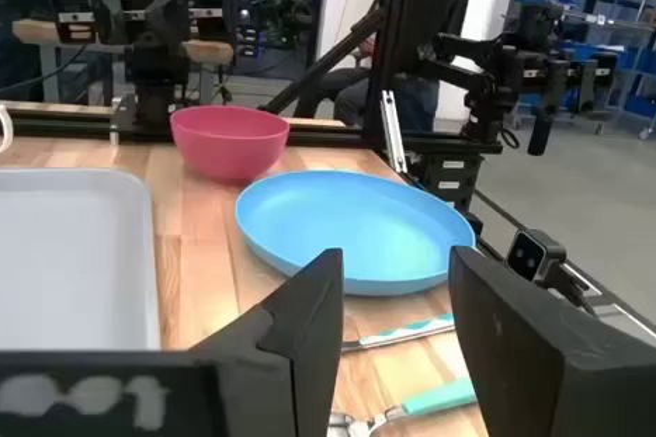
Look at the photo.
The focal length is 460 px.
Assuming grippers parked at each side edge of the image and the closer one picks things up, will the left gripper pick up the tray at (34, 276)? yes
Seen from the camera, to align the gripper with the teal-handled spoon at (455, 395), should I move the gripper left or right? right
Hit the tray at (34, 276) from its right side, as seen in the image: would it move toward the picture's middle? no
